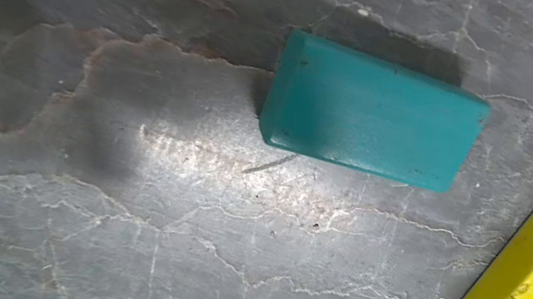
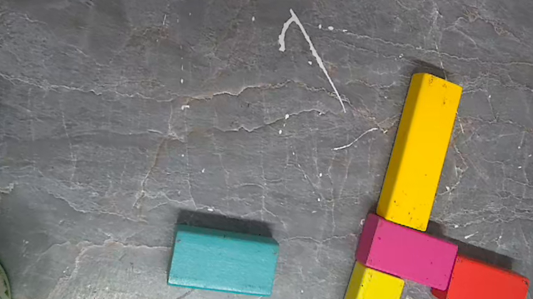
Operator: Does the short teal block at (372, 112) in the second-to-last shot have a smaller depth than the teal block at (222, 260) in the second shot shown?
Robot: Yes
